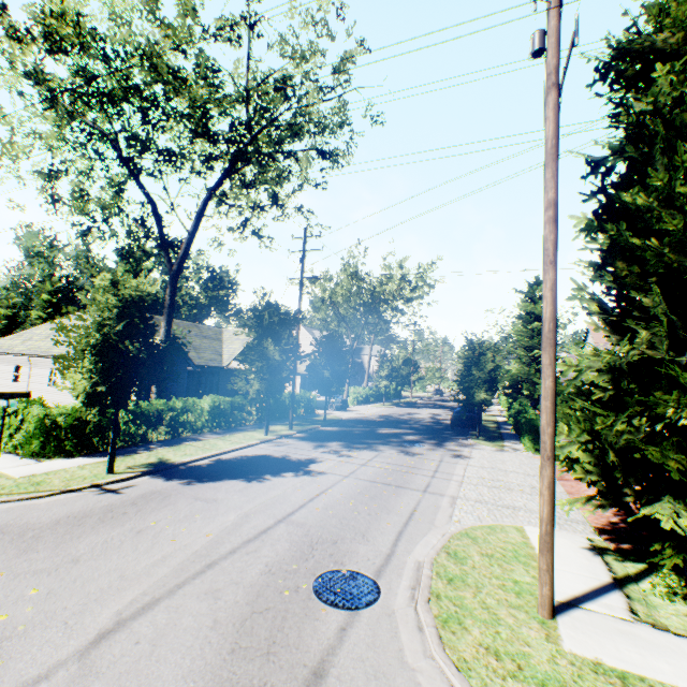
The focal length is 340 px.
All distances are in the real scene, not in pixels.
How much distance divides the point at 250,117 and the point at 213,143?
242cm

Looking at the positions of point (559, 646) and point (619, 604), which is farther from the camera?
point (619, 604)

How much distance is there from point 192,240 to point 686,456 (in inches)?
818

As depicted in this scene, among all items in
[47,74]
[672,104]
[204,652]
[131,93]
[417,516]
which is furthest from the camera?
[47,74]

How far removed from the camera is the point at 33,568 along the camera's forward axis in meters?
5.71

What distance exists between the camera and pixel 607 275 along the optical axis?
7055mm

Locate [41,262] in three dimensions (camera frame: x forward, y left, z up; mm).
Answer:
(62344, 54843, 14709)

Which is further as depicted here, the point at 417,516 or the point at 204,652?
the point at 417,516

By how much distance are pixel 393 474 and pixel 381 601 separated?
7135mm

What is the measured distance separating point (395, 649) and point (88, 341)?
10.3 metres

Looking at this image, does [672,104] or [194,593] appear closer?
[194,593]

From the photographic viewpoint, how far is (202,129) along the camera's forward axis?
17.0 meters

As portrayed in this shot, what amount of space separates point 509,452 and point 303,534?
1390 centimetres

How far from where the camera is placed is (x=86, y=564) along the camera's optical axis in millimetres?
5926

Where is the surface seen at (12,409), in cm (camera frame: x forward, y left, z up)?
(1210, 1167, -233)

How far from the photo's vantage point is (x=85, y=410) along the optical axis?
10.6m

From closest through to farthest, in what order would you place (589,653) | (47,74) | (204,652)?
(204,652) < (589,653) < (47,74)

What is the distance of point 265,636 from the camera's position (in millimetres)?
4590

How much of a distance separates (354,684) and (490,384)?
18.4 metres

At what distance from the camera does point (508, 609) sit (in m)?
5.33

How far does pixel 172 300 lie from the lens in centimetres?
1891

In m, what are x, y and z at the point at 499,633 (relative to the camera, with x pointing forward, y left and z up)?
(4.79, -2.18, -4.05)

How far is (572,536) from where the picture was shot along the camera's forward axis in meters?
8.13
